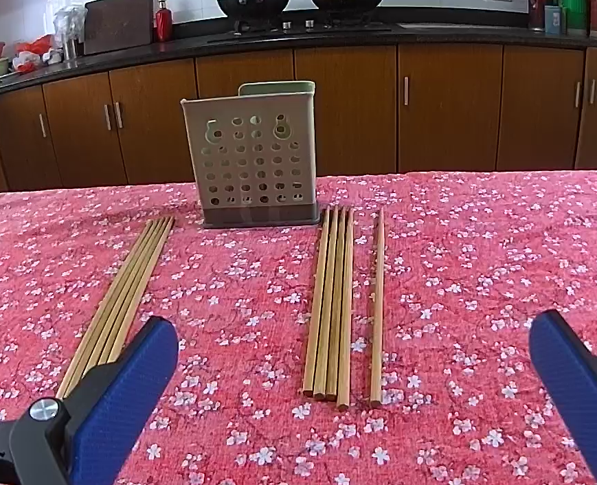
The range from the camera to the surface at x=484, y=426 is 0.22 m.
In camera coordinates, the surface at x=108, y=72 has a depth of 1.49 m.
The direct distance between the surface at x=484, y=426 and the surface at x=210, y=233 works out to 0.33 m.
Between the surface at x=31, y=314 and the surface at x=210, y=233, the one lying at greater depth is the surface at x=210, y=233.
